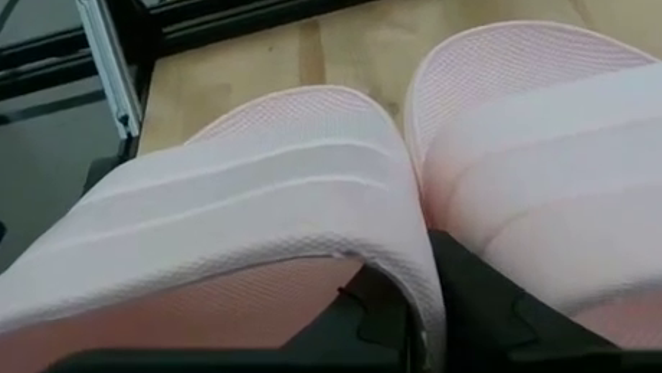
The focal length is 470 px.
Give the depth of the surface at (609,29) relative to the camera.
38.4 cm
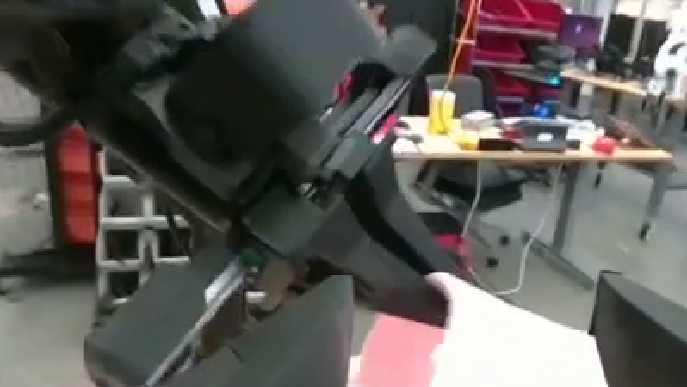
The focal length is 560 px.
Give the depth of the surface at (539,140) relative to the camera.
249.4 cm
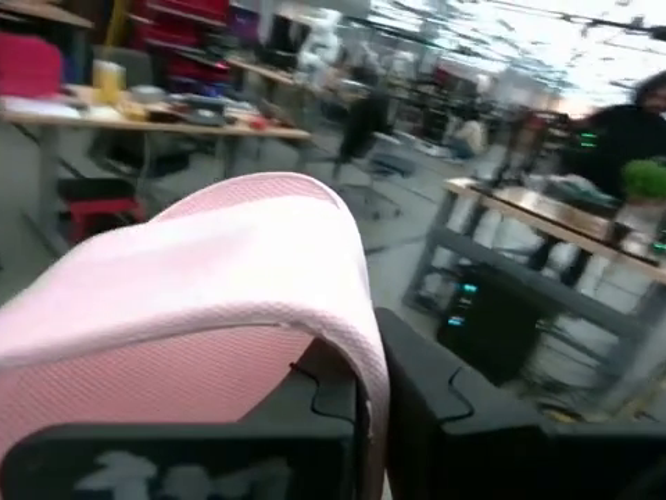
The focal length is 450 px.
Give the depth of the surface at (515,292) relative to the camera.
231.8 cm
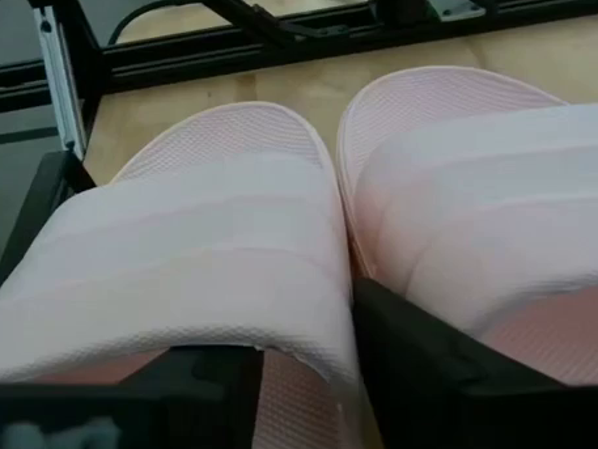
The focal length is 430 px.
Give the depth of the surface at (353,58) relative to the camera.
49.3 cm
